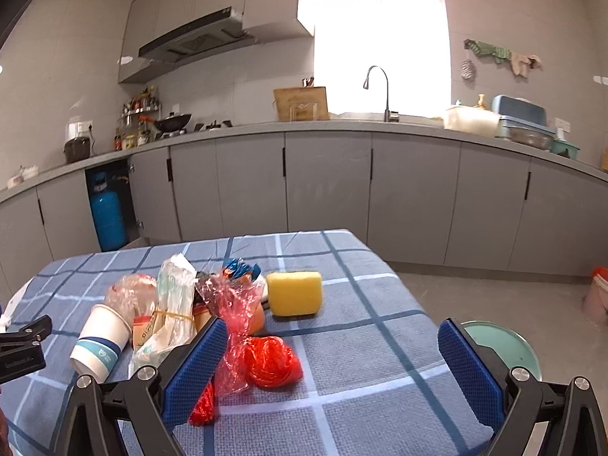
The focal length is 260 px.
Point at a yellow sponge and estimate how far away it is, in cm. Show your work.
Location: (295, 294)
Edges: (268, 294), (322, 292)
Size in the image = sqrt((322 - 268)^2 + (294 - 292)^2) = 54 px
Real size ≈ 6.9 cm
Distance = focal length * real size / size in the image = 260 * 6.9 / 54 = 33.2 cm
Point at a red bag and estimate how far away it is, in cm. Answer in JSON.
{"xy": [272, 362], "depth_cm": 21.6}
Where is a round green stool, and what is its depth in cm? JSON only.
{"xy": [514, 351], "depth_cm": 39.3}
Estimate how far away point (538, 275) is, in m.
1.194
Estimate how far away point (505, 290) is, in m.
1.181
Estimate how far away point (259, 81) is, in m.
1.574
